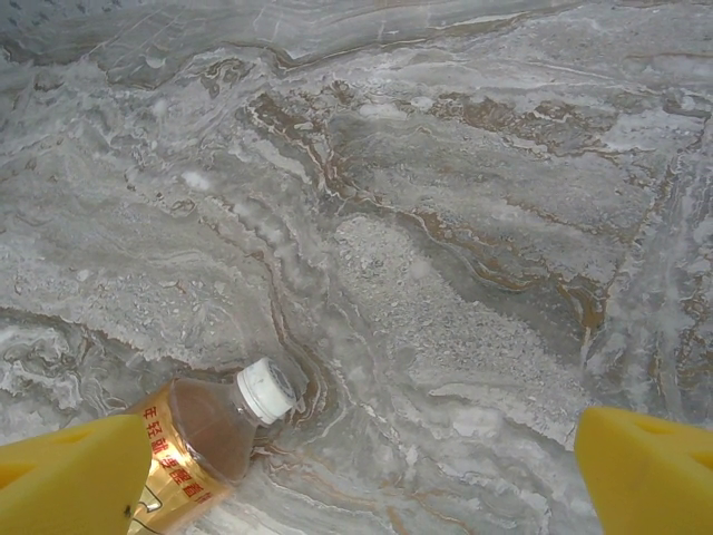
To drag the bottle near (202, 422) toward the middle of the image, which side of it do you hold, right or left?
[A] left
[B] right
B
Suppose the arm on whichever side of the frame is closer handles the bottle near (202, 422). Is that the left-side arm?
[A] no
[B] yes
B
